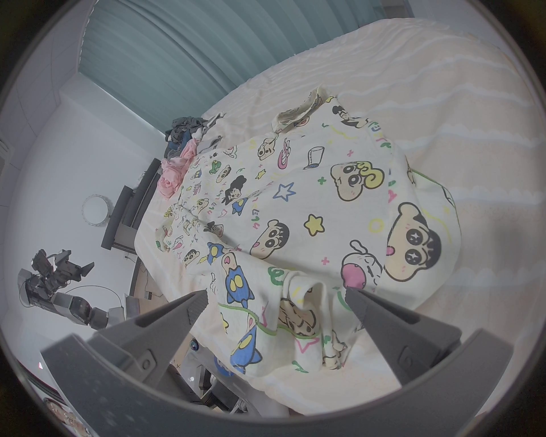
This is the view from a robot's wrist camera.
### Distance of the surface at (238, 207) from camera < 0.1 m? (Y/N)
N.

### Distance of the surface at (216, 118) from camera < 1.5 m? (Y/N)
Y.

### Distance of the surface at (207, 101) from camera < 0.55 m? (Y/N)
N.

### Distance of the surface at (347, 273) from camera < 0.06 m? (Y/N)
N.

### Distance of the surface at (336, 200) from camera < 0.3 m? (Y/N)
Y.

### Distance of the surface at (178, 238) from camera < 0.71 m? (Y/N)
Y.

### Please compute the straight-line distance between the surface at (178, 238) and the surface at (336, 200). Answer in metres. Roughly is fine. Leave out the unit.
0.36

### Tell me how far into the scene the surface at (144, 227) sits, measured from the camera. Answer in metres. Roughly is fine. Leave out the unit.
0.74

